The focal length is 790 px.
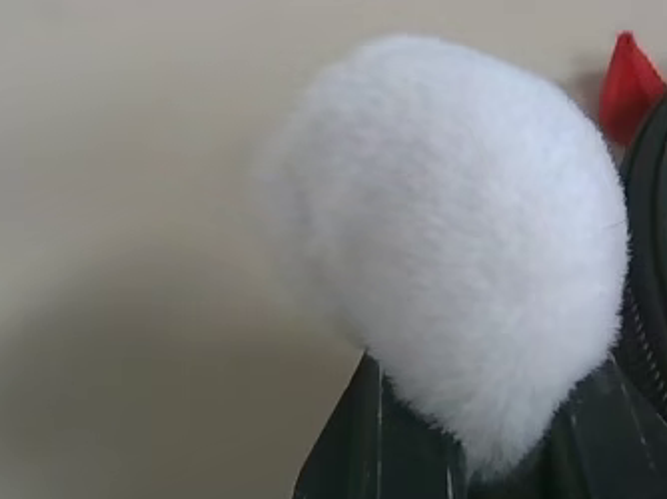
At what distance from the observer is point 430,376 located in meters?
0.066

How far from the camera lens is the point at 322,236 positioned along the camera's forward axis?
7.6 centimetres

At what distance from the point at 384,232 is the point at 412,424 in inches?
0.67

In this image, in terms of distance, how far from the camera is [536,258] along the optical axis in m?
0.066

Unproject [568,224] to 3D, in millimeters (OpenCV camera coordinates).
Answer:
(21, -2, 67)

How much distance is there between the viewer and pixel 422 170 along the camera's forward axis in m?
0.069

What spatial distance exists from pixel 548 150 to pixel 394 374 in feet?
0.080

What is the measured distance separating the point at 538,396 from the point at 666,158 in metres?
0.074

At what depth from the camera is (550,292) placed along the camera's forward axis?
2.58 inches

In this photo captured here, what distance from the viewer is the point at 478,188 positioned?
67 millimetres

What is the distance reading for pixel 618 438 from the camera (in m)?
0.063

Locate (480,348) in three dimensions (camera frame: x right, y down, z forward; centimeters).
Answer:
(1.2, 0.8, 6.5)

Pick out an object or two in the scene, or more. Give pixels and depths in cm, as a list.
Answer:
- white pom-pom (448, 222): 6.7 cm

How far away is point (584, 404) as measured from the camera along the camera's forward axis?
6.5 cm
